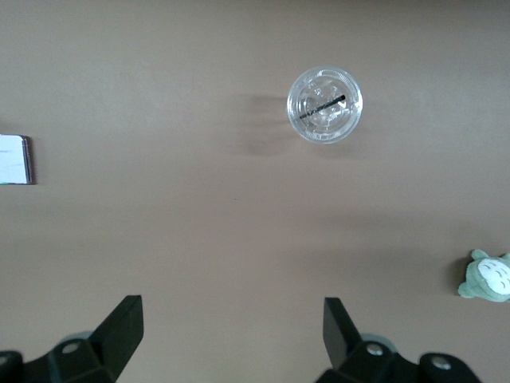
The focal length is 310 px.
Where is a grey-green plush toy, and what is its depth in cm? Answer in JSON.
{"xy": [488, 274], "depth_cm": 52.7}
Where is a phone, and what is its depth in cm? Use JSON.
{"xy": [14, 151], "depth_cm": 53.3}
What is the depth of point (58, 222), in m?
0.572
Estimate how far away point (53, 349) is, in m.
0.103
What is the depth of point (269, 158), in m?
0.553
